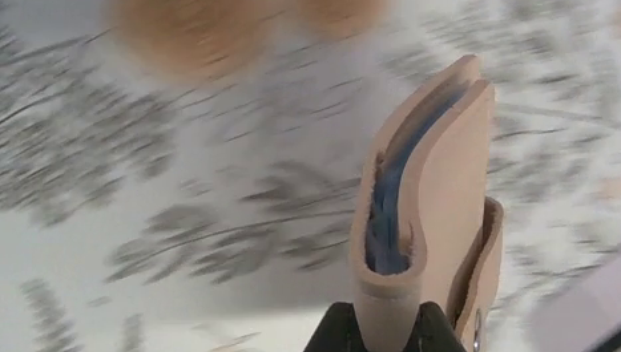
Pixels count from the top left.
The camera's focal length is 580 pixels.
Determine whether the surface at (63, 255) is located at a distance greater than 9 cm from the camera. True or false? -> True.
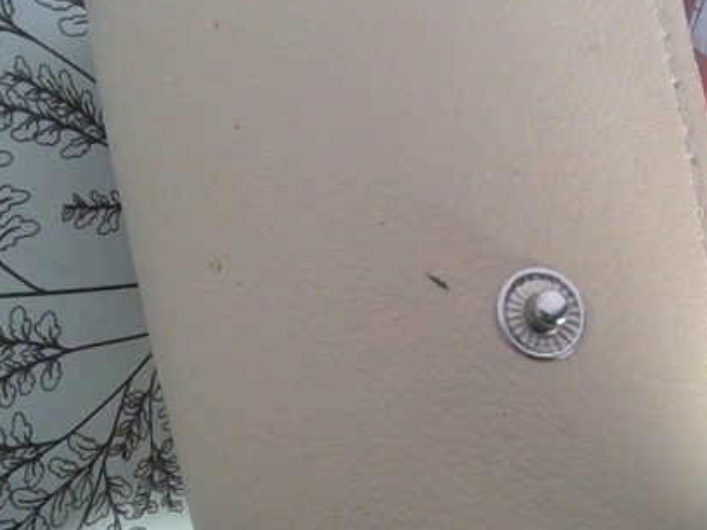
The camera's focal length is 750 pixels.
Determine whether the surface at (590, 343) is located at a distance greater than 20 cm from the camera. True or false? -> False.
